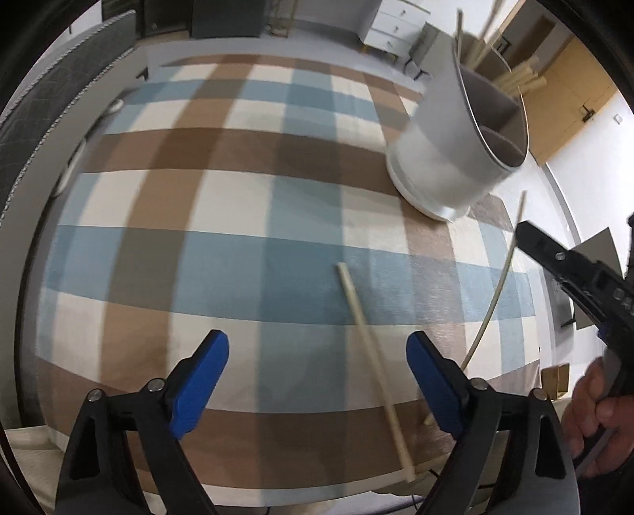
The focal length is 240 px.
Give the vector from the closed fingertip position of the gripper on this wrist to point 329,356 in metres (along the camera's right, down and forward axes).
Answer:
(0.010, 0.026, 0.036)

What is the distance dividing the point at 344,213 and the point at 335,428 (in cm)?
17.5

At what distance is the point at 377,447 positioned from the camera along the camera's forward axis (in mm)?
148

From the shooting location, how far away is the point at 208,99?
0.751ft

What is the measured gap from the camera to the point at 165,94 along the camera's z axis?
219 millimetres

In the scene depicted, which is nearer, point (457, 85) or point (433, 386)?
point (433, 386)

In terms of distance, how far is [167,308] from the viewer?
14.9 centimetres

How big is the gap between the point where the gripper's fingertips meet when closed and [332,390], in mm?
58

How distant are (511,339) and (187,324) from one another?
335 mm

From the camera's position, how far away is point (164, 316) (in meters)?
0.15

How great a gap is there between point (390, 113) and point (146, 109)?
34.5cm

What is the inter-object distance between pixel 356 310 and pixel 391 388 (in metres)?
0.07

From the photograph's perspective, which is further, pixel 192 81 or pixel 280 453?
pixel 192 81

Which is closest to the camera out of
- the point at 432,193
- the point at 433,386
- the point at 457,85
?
the point at 433,386

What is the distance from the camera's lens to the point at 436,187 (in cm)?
19.5

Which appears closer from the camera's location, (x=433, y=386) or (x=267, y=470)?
(x=433, y=386)

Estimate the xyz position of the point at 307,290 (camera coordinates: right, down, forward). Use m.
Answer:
(-0.006, 0.015, 0.179)

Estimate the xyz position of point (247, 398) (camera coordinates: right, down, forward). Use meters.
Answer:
(-0.045, 0.085, 0.143)

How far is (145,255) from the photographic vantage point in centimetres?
15.6

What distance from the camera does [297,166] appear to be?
8.55 inches

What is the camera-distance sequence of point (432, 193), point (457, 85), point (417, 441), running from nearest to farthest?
point (457, 85)
point (417, 441)
point (432, 193)

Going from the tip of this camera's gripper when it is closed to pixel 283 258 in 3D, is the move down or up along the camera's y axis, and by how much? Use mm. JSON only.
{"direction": "up", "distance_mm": 44}

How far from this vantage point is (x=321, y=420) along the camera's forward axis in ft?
0.49

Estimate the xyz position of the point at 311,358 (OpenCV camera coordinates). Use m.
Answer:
(-0.003, 0.061, 0.163)

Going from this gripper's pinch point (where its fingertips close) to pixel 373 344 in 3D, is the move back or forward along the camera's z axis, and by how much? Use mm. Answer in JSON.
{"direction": "forward", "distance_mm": 46}

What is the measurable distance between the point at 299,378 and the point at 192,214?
15.1 centimetres

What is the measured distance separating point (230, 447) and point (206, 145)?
0.856 feet
